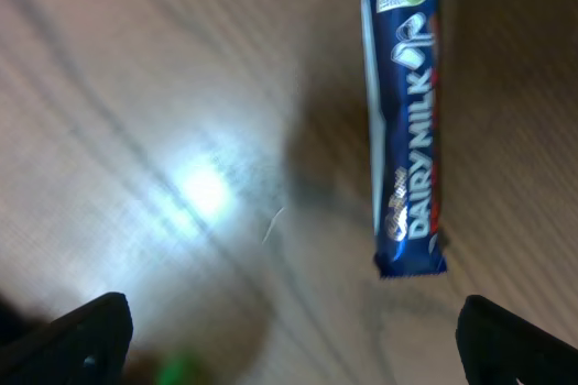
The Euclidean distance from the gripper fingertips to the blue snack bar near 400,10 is 12.2 centimeters.
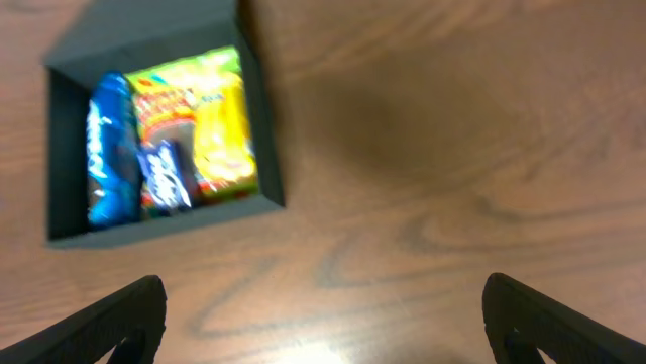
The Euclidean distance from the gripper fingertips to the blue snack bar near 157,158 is 26.6 centimeters.
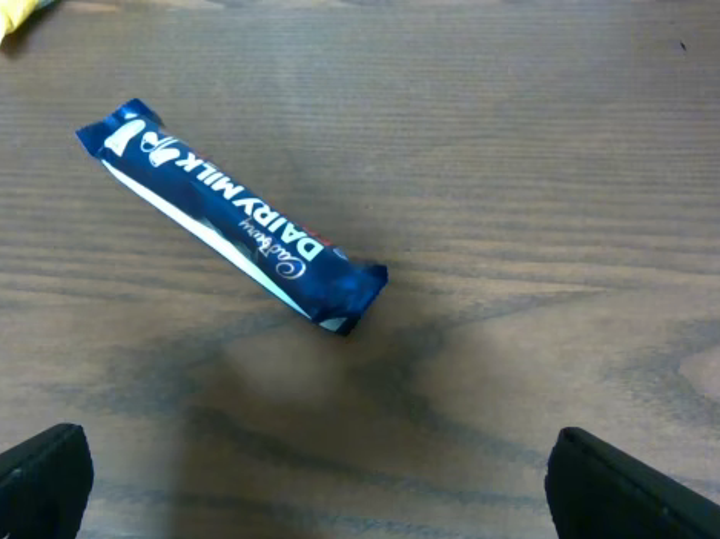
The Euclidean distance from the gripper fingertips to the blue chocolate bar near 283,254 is 10.7 centimeters.
